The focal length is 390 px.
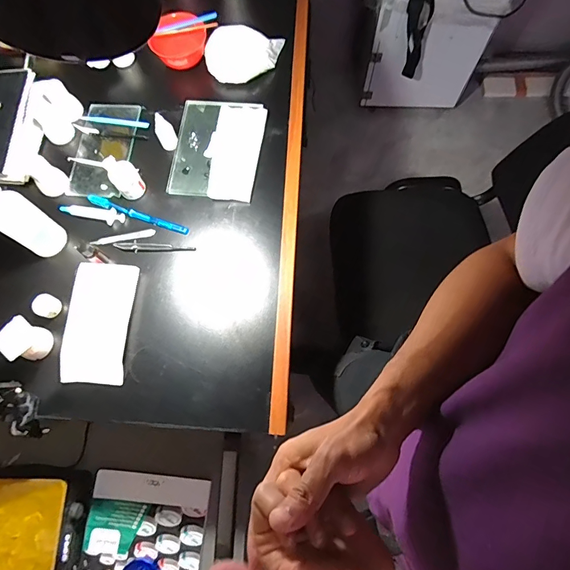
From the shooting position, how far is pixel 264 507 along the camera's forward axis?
286 mm

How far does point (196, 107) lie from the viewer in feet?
2.407

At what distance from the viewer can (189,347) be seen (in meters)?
0.603

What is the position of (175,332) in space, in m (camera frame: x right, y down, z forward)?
(-0.174, 0.075, 0.613)

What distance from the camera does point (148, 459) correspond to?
0.726 metres

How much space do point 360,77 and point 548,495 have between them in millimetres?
1600

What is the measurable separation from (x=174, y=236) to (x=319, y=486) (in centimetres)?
49.3

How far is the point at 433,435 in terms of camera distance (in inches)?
13.90

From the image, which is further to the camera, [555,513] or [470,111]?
[470,111]

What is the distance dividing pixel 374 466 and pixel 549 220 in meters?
0.234

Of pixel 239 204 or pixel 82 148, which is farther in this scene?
pixel 82 148

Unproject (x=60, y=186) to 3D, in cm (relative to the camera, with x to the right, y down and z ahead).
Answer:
(-40.2, -17.5, 69.0)

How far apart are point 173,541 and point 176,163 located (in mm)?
672

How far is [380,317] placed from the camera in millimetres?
1056

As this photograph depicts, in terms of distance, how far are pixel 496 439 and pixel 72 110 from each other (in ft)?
2.748

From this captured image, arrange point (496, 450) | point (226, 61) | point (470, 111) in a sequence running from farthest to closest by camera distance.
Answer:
point (470, 111) → point (226, 61) → point (496, 450)

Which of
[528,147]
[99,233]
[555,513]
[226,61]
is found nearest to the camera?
[555,513]

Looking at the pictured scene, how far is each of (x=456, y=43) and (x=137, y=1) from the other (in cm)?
137.8

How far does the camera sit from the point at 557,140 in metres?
0.865

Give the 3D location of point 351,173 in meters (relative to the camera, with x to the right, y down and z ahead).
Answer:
(0.302, -0.507, 1.780)

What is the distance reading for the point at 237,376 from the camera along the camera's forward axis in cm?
58.8

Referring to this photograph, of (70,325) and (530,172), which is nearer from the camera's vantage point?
(70,325)

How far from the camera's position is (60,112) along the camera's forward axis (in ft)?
2.366
